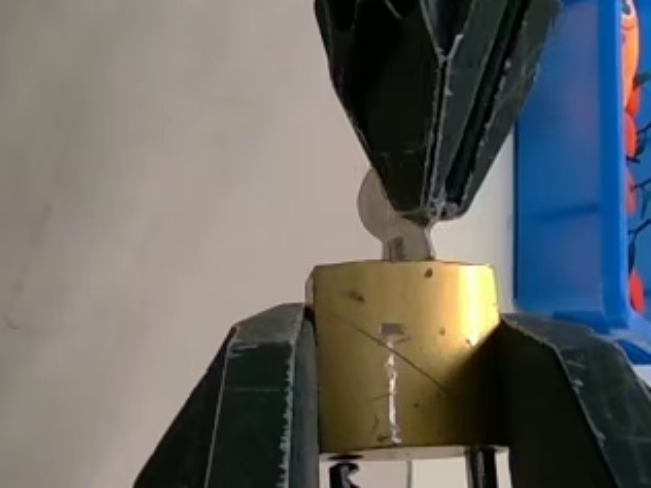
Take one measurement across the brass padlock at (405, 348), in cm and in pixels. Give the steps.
Physical size ≈ 2.3 cm
Endpoints: (400, 260), (412, 447)
Size in pixels = sqrt((412 - 400)^2 + (447 - 260)^2) = 187 px
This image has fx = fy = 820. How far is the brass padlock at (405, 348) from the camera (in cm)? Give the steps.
Depth = focal length * physical size / size in pixels = 820 * 2.3 / 187 = 10.1 cm
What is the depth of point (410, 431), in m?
0.096
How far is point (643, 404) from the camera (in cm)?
7.3
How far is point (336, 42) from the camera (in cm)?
10.9
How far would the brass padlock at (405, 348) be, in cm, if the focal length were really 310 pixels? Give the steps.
Depth = focal length * physical size / size in pixels = 310 * 2.3 / 187 = 3.8 cm
